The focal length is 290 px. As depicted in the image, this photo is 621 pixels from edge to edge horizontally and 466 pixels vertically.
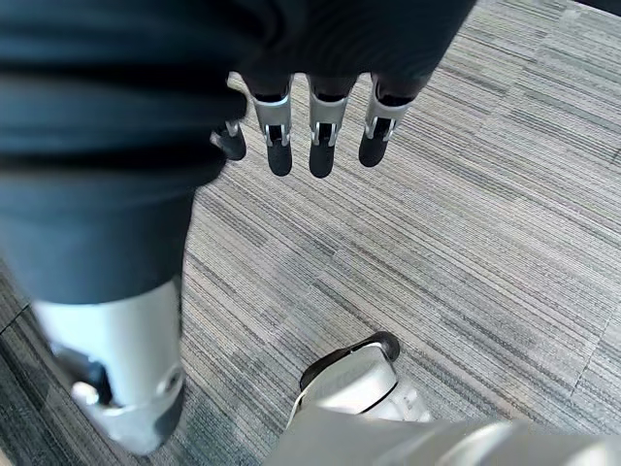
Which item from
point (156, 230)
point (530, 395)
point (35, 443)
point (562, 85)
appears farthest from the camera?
point (562, 85)

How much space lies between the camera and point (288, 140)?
0.521 feet

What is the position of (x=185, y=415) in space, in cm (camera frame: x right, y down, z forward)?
(-20.4, 29.8, 51.1)

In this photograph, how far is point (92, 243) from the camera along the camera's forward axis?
0.064m

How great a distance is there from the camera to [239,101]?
6.6 centimetres

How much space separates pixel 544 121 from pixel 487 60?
193 millimetres

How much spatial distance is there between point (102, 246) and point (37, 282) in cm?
2.2

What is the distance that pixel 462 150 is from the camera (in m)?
0.592

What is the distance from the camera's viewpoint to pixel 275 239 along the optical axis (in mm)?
591

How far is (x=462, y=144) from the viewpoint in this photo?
1.958 ft

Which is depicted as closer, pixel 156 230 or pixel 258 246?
pixel 156 230

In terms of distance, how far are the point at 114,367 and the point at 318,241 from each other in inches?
19.58

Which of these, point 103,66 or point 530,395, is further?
point 530,395

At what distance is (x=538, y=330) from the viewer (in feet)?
1.558

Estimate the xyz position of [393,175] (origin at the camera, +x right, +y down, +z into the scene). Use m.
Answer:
(0.185, -0.141, 0.596)

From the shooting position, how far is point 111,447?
51.4 cm

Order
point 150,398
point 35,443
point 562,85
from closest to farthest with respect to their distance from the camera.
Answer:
point 150,398, point 35,443, point 562,85

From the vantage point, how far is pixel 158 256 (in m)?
0.080

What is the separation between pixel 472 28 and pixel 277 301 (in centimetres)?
77.7

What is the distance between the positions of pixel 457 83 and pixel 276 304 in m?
0.616

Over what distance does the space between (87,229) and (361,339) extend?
0.501m

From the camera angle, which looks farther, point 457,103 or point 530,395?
point 457,103

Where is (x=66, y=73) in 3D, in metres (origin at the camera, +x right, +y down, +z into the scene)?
(-0.033, -0.024, 0.041)
